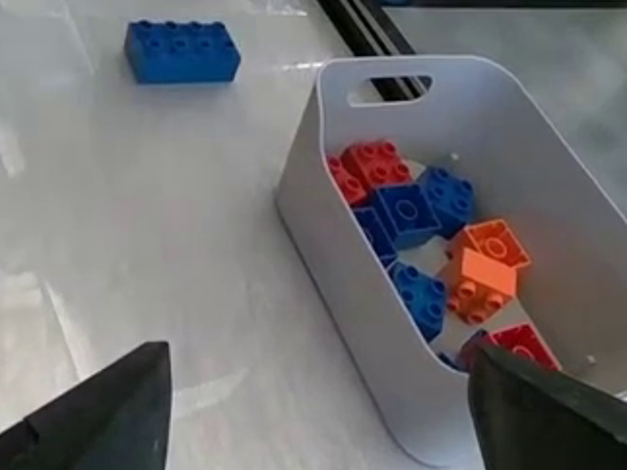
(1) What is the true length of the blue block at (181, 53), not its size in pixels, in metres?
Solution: It's 0.067 m long.
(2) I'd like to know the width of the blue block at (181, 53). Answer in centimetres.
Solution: 3.6 cm, roughly.
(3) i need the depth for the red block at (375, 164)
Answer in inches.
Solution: It's 14.4 in away.
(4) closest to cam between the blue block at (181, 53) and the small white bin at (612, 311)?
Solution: It looks like the small white bin is nearer.
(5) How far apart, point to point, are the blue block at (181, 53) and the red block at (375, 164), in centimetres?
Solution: roughly 13.2 cm
